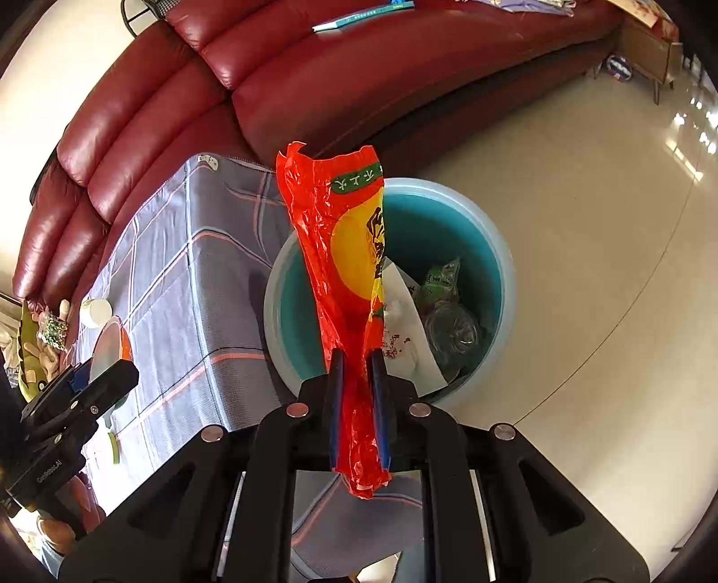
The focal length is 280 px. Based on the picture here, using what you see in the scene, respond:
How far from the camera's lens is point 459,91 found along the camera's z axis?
47.7 centimetres

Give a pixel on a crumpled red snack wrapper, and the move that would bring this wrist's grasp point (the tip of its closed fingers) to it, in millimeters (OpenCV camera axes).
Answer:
[345, 250], offset (-6, -55, 0)

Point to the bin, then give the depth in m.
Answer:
(493, 250), 0.207 m

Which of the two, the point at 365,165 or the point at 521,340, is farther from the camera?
the point at 521,340

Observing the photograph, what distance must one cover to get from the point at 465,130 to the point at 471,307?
0.557 meters

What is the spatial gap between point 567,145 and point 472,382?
3.017 feet

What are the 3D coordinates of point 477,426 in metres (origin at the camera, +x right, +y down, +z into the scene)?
(0.270, 0.302, 0.512)

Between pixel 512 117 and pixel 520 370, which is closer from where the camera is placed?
pixel 520 370

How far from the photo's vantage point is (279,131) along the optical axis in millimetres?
443

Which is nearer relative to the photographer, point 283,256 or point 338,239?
point 338,239

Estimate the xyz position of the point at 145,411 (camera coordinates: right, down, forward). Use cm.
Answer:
(-24.6, 14.3, 23.0)

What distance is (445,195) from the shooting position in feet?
0.767

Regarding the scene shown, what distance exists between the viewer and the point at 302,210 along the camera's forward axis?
133 mm

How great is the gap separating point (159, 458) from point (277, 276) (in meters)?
0.249

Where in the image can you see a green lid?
(115, 446)

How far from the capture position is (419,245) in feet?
1.071

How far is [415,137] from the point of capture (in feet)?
1.796

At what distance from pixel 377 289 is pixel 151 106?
109.6 cm

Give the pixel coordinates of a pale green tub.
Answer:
[94,312]

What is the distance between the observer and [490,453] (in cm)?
6.2

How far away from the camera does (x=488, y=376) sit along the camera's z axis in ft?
0.571
